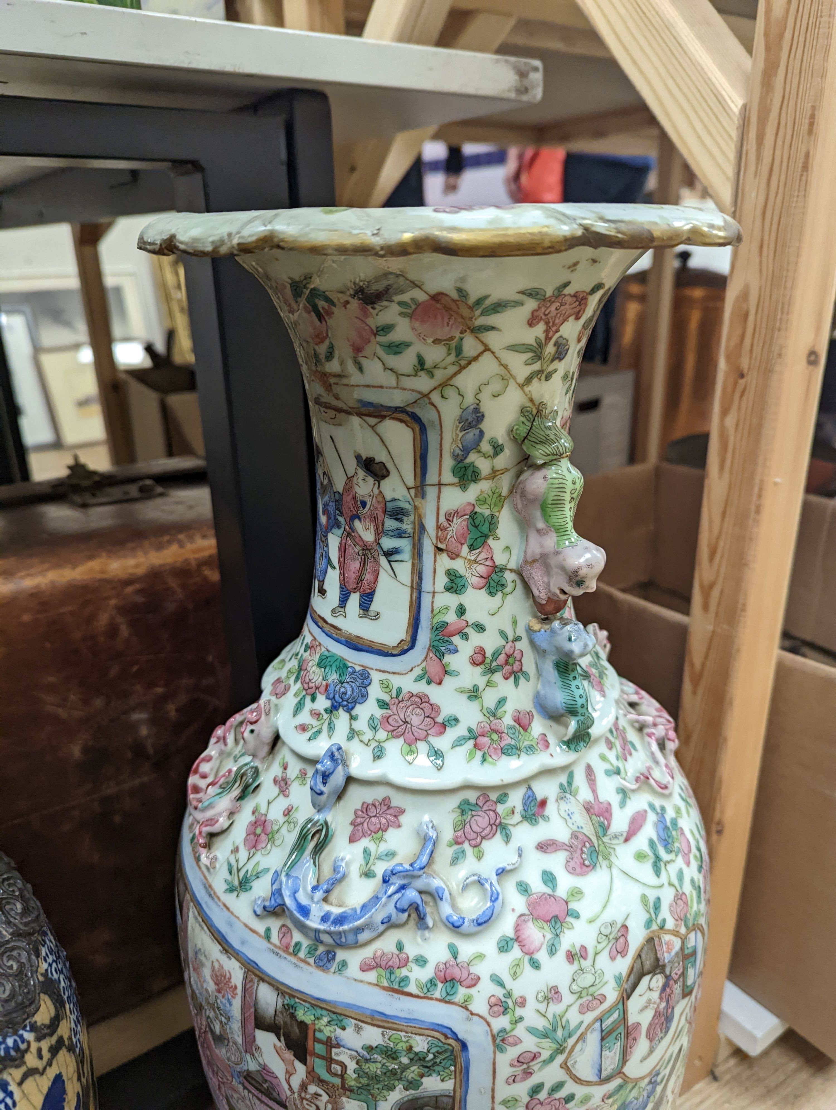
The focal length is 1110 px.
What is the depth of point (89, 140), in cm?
54.6
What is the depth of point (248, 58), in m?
0.558
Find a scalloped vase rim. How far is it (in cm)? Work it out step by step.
Pixel: (440, 231)
Opposite edges: (142, 235), (737, 226)
Span in the image = sqrt((737 - 142)^2 + (235 - 226)^2) = 595 px
Real span ≈ 24.0 cm
Depth = focal length * real span / span in the image = 1110 * 24.0 / 595 = 44.8 cm
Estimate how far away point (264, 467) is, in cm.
62.0
